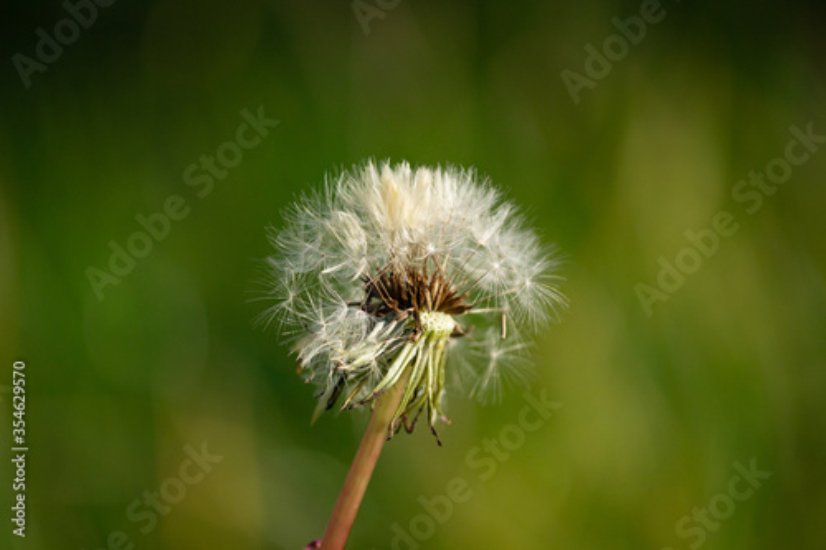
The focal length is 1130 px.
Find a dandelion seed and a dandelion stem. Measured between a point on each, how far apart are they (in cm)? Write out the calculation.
Dandelion seed: pixel (408, 288), depth ≈ 15.4 cm
Dandelion stem: pixel (362, 466), depth ≈ 14.7 cm
Difference across the image ≈ 2.4 cm
Depth difference = 15.4 - 14.7 = 0.7 cm
Distance = sqrt(difference across the image^2 + depth difference^2) = sqrt(2.4^2 + 0.7^2) = 2.5 cm
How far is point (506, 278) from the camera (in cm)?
16.9
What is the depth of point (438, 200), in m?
0.160
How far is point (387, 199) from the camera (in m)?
0.158
